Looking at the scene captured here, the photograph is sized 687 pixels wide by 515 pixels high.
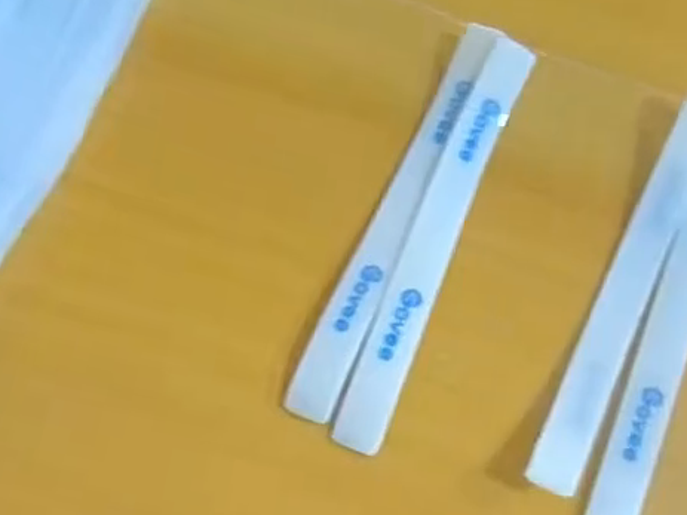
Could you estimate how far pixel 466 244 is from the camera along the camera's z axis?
0.238m

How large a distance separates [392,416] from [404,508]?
0.022 m

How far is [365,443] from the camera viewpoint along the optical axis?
0.727 feet

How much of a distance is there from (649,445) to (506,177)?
0.264 feet

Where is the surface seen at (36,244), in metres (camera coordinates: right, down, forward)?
(-0.080, -0.004, 0.245)

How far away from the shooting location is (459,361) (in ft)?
0.745

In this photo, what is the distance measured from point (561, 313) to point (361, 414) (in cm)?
5.9

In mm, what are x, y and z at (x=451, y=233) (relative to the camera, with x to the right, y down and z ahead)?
(29, -6, 238)

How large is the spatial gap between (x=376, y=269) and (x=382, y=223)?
13mm

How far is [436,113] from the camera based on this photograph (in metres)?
0.251

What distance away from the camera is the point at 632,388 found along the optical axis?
22.3cm

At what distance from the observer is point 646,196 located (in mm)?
240

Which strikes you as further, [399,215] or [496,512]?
[399,215]

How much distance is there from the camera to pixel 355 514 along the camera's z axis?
8.58 inches

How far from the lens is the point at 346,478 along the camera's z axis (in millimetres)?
220

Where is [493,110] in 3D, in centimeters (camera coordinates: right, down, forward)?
(4.2, -4.1, 24.9)

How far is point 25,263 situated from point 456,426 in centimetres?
12.0

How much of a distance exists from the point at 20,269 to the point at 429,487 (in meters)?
0.120

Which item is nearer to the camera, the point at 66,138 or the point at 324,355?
the point at 324,355

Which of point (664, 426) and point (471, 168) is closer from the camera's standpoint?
point (664, 426)

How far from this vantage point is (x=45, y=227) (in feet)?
0.809
